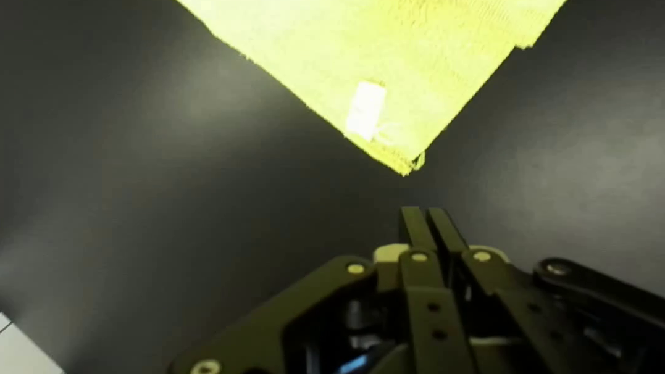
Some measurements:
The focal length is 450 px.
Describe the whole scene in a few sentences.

A bright yellow, fuzzy cloth with a white tag near its corner lies on a smooth dark surface. A dark mechanical gripper with its jaws close together reaches in from the bottom of the view. A small pale area shows at the lower left corner.

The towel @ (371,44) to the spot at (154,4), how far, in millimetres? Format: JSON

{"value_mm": 162}

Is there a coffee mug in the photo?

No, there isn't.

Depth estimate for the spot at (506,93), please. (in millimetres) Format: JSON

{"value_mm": 247}

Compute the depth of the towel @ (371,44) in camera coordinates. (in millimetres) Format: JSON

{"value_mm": 260}

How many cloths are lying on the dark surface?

Just one.

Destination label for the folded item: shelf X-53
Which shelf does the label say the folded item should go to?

It should go to shelf X-53.

